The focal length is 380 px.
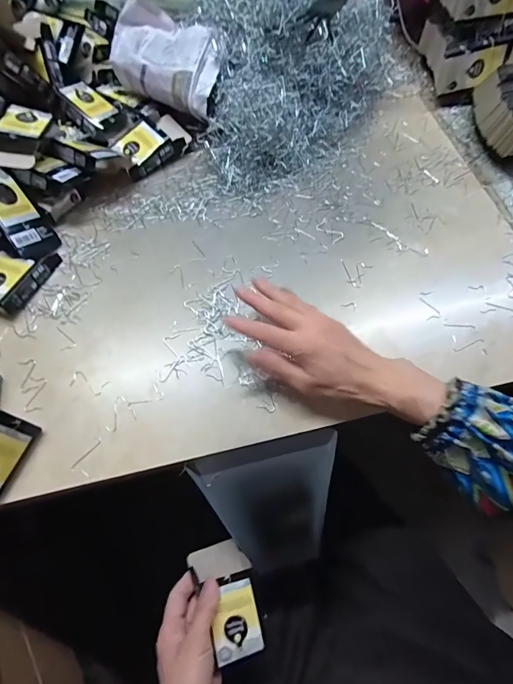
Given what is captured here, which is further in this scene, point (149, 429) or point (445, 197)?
point (445, 197)

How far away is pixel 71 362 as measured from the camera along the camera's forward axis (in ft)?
1.294

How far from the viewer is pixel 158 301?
427 millimetres

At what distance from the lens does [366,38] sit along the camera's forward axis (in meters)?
0.506

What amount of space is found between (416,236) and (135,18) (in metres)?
0.462

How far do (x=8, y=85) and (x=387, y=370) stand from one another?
1.813ft

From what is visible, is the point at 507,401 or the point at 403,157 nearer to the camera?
the point at 507,401

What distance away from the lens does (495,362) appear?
395 mm

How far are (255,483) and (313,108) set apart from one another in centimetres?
47.8

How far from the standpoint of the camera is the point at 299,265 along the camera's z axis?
1.481 ft

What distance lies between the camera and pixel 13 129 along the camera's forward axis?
0.434m

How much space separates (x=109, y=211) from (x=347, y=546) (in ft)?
1.732

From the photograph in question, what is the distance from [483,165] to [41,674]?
0.836 meters

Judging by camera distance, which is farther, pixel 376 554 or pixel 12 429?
pixel 376 554

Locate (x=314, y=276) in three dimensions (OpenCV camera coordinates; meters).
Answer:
(0.068, -0.077, 0.447)

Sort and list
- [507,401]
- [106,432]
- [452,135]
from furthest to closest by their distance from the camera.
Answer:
[452,135] → [106,432] → [507,401]

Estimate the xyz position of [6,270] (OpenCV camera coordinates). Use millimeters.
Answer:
(-273, -78, 416)

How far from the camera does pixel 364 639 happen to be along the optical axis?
0.454m

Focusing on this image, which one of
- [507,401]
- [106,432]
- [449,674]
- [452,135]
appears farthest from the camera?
[452,135]

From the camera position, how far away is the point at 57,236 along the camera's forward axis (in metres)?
0.459

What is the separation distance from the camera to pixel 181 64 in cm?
49.2

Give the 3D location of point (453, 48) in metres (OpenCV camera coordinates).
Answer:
(0.265, -0.396, 0.515)

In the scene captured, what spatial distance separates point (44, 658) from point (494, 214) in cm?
76.7
